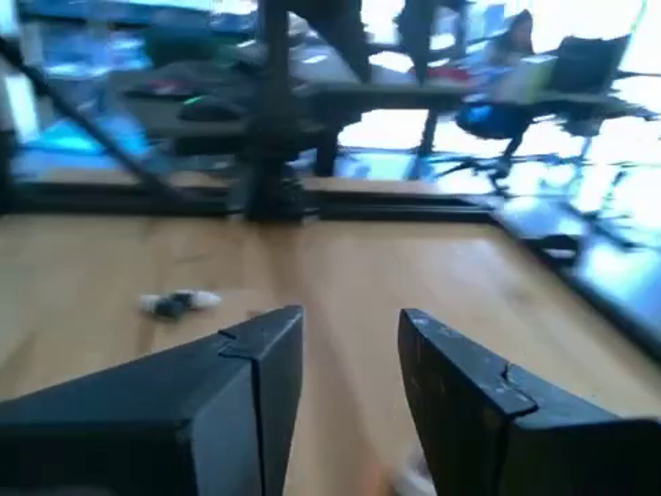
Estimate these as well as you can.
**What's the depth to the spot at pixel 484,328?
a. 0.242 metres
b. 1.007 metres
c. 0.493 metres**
c.

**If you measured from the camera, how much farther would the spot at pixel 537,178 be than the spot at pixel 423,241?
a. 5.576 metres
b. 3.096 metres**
b.

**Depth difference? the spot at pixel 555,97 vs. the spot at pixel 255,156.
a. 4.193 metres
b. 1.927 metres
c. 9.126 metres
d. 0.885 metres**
b.

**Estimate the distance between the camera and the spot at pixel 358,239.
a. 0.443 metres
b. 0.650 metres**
b.

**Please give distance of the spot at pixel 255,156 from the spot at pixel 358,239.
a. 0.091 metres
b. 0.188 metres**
b.

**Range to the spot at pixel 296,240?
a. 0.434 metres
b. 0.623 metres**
b.

